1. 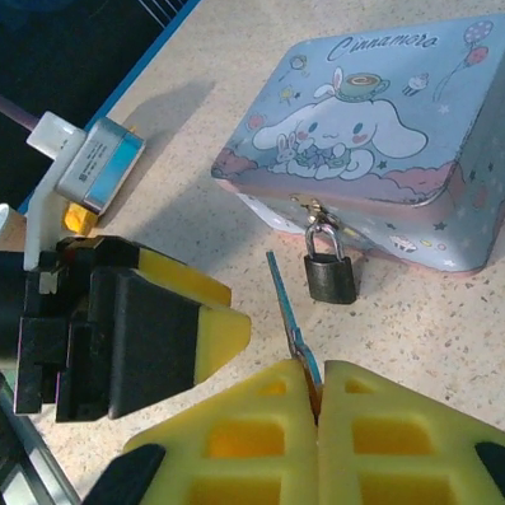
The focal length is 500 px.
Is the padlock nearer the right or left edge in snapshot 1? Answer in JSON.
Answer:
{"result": "right"}
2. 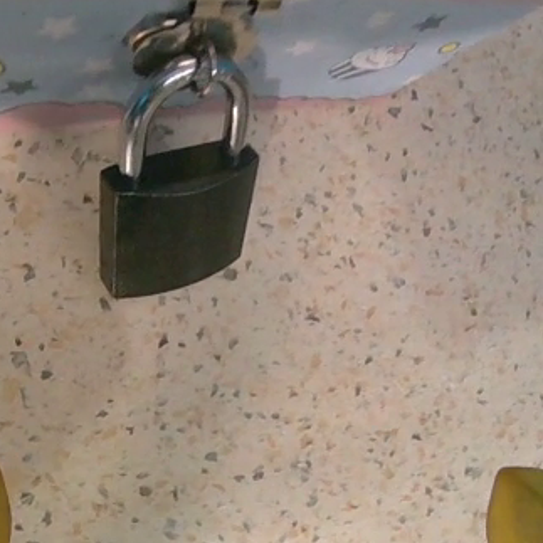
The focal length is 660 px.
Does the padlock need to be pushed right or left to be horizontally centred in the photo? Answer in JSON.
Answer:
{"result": "right"}
